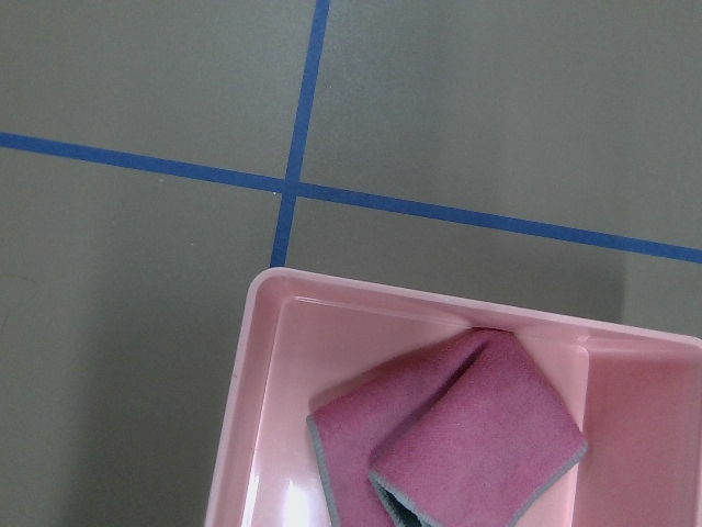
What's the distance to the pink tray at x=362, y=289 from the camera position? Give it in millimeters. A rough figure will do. 252 mm
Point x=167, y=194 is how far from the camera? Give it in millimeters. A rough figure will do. 350 mm
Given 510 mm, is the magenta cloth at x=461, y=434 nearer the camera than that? yes
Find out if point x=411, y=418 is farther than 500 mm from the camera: no
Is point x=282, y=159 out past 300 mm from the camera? yes
